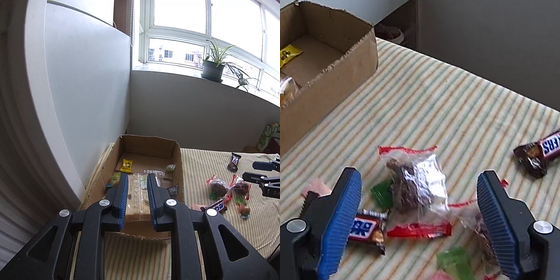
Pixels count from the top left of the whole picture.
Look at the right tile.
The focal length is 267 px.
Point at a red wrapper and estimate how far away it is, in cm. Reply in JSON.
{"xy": [420, 230], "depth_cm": 20.0}
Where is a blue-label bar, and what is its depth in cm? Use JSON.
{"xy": [366, 230], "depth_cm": 19.2}
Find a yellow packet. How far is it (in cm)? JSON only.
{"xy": [284, 57], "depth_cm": 33.3}
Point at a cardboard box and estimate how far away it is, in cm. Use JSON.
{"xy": [346, 76], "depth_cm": 27.9}
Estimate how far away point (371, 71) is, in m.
0.322
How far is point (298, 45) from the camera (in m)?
0.366
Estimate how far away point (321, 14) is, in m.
0.339
